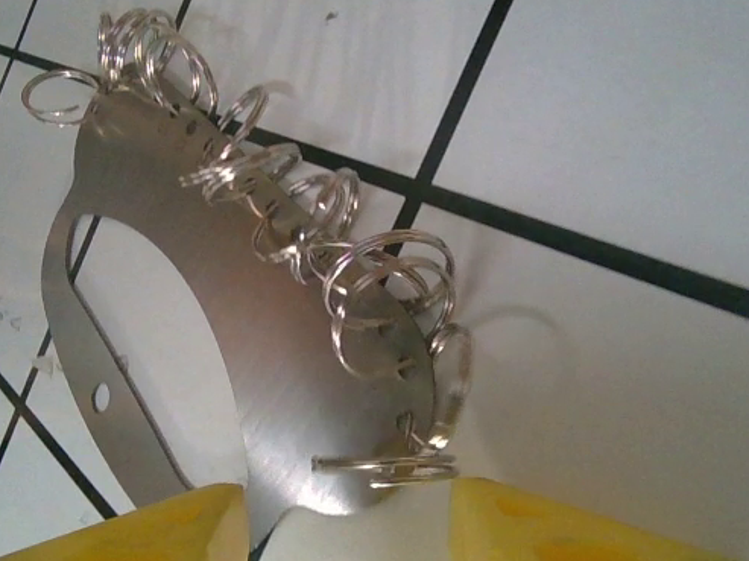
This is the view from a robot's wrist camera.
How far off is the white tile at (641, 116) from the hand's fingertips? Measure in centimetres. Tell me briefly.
Something like 8 cm.
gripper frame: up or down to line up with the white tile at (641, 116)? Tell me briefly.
Move the gripper up.
